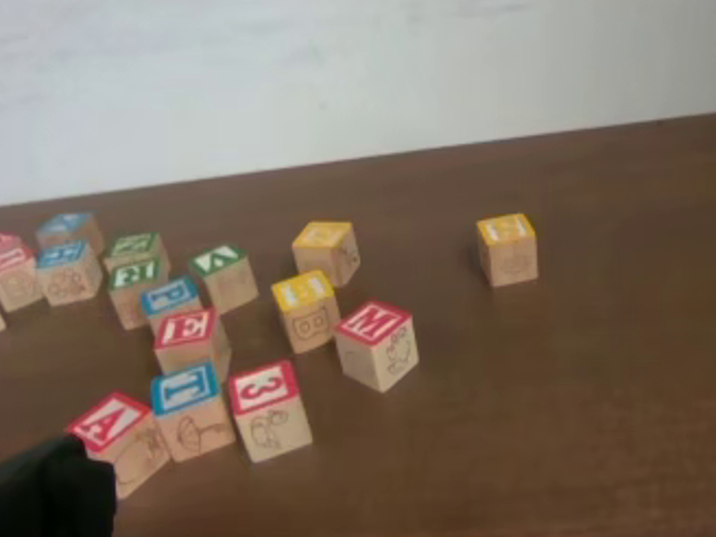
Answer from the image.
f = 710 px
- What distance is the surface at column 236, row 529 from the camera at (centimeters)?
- 31.7 centimeters.
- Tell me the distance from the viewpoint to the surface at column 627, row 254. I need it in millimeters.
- 432 millimeters.
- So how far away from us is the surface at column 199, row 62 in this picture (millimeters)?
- 593 millimeters.
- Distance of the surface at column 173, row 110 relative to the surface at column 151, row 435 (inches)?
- 13.8 inches.
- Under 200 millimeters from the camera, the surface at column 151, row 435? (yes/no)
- No.
